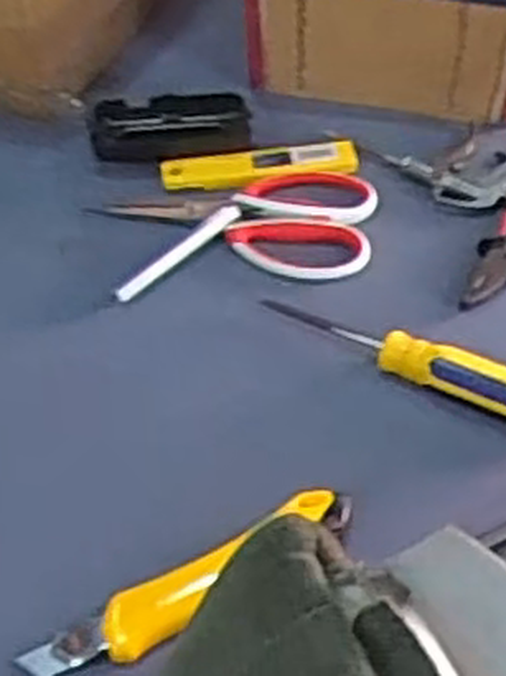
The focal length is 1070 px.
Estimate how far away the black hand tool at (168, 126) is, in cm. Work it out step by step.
Edges: (88, 131), (251, 118)
Real size across the line of sight ≈ 11.7 cm
Size in pixels = √((251 - 88)² + (131 - 118)²) = 164 px
Depth = focal length × real size / size in pixels = 1070 × 11.7 / 164 = 76.3 cm
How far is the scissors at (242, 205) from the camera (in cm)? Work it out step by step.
Edges: (100, 210), (378, 198)
Real size across the line of sight ≈ 18.4 cm
Size in pixels = √((378 - 100)² + (210 - 198)²) = 278 px
Depth = focal length × real size / size in pixels = 1070 × 18.4 / 278 = 70.8 cm
